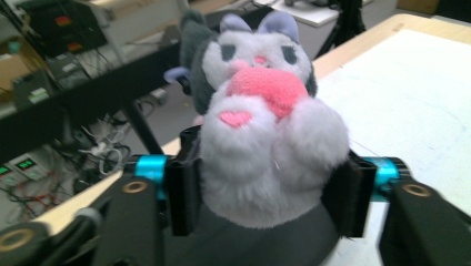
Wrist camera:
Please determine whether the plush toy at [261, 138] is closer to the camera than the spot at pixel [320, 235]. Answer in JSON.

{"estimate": true}

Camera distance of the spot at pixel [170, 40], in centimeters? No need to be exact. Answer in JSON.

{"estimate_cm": 206}

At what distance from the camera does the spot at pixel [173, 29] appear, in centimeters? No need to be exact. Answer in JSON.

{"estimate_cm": 221}

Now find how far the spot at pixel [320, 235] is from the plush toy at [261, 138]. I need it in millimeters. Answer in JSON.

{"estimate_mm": 212}

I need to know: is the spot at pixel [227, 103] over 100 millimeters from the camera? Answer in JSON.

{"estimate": false}

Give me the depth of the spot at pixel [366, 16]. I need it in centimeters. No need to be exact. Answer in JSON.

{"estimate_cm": 194}

